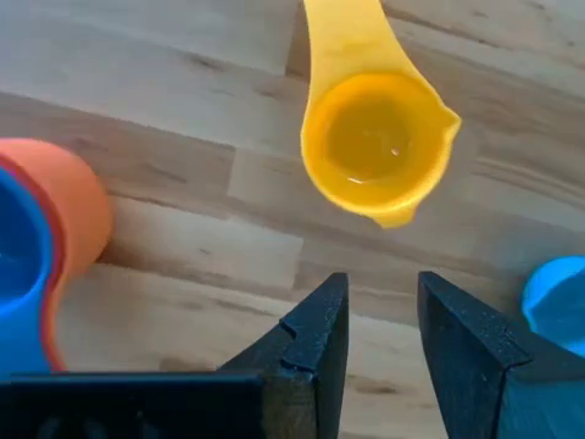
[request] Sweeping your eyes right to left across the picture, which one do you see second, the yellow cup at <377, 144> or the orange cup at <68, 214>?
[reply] the orange cup
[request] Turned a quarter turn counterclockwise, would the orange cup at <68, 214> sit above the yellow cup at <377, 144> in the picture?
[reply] no
